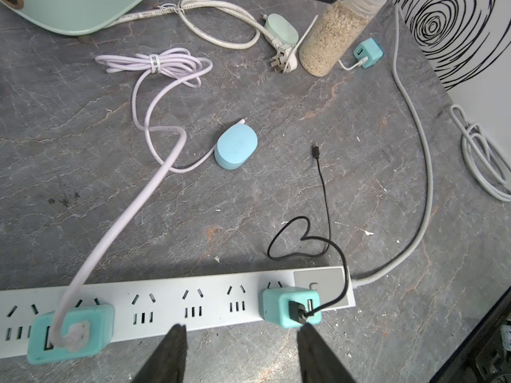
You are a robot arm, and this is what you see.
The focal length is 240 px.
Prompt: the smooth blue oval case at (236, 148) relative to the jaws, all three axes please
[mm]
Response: Left: 6 mm, then up: 4 mm, then forward: 221 mm

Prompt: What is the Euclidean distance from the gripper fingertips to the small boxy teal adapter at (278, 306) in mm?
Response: 115 mm

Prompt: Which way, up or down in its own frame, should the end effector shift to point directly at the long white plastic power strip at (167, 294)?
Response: Down

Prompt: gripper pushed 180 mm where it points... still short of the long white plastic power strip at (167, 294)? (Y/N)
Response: N

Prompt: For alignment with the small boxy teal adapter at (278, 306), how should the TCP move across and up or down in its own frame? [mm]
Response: Right: 31 mm, then down: 80 mm

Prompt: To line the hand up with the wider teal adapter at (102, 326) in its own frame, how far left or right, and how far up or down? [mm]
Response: Left: 93 mm, then down: 57 mm

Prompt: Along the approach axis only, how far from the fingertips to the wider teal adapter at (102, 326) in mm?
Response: 43 mm

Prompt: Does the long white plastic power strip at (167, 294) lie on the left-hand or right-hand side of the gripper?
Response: Left

